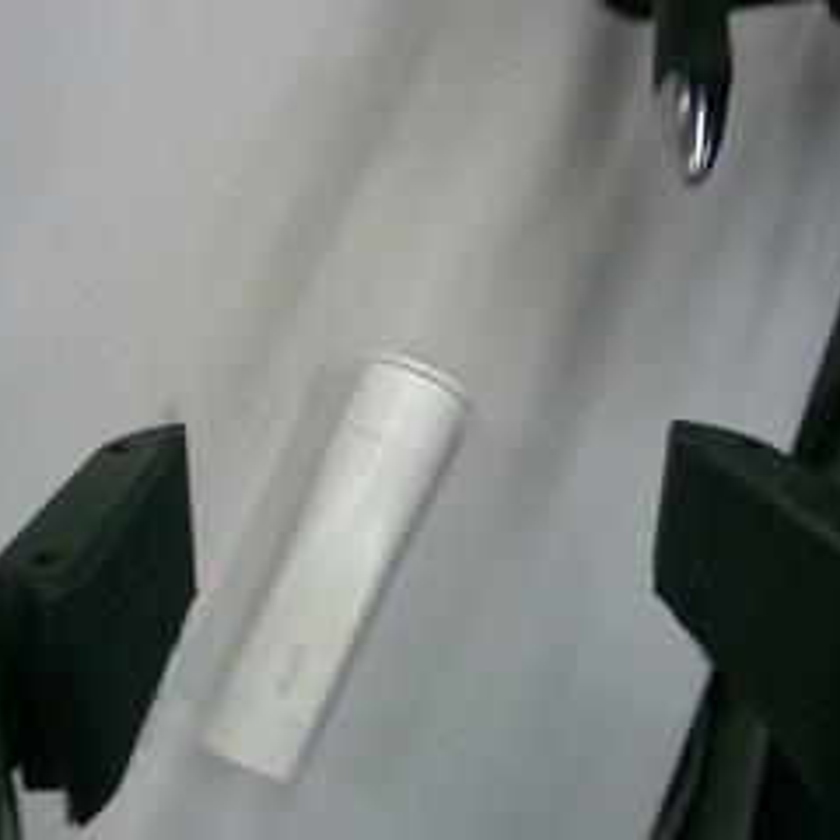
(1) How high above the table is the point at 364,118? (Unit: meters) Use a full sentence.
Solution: Relative to the table, the height of the point at 364,118 is 0.000 m.
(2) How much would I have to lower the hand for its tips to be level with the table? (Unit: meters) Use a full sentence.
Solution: To bring its tips level with the table, the hand must descend 0.068 m.
